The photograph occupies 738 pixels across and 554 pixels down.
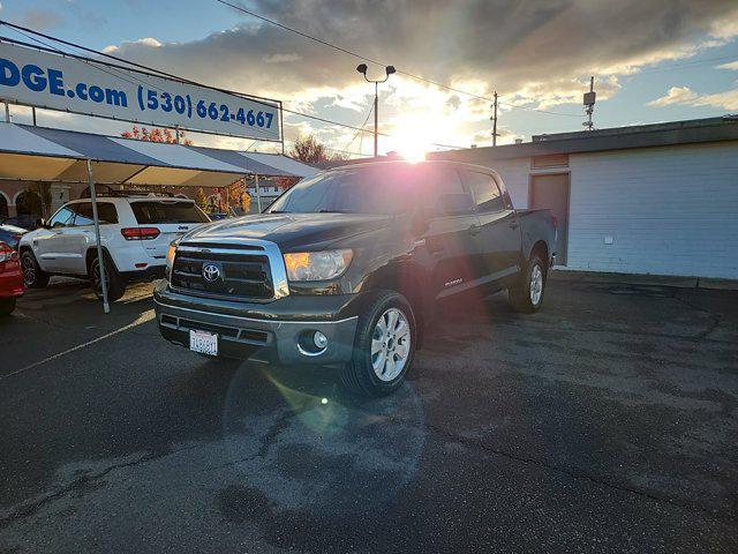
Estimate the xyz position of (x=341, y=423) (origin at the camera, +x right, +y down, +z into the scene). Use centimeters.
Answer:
(-19, 104, 342)

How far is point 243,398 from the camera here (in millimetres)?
3879

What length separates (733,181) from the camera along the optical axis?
10039 millimetres

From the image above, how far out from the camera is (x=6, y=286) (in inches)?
261

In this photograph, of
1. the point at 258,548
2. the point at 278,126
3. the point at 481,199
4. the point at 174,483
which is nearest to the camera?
the point at 258,548

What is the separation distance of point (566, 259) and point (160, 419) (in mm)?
11130

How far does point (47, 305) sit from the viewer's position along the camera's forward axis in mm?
8102

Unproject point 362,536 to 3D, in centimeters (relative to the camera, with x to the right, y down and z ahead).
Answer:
(-3, 121, 223)

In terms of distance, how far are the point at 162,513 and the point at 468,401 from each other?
7.49ft

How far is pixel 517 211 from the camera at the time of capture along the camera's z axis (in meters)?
6.35

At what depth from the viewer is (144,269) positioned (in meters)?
7.66

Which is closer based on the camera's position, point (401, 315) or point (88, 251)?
point (401, 315)

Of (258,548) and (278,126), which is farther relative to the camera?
(278,126)

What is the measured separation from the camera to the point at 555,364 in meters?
4.66

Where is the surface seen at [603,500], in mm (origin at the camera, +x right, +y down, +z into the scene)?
(1216, 1156, 2482)

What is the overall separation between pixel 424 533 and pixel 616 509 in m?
0.99

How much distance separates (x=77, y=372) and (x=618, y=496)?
4.63 metres

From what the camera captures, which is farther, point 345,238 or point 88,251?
point 88,251

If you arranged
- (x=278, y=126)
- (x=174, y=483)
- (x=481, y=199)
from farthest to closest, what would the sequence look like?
(x=278, y=126)
(x=481, y=199)
(x=174, y=483)

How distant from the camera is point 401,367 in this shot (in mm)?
3949

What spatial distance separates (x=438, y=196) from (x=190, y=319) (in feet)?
8.13

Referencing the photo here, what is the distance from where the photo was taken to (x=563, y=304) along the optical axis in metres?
7.79

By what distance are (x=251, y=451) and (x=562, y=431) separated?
81.1 inches
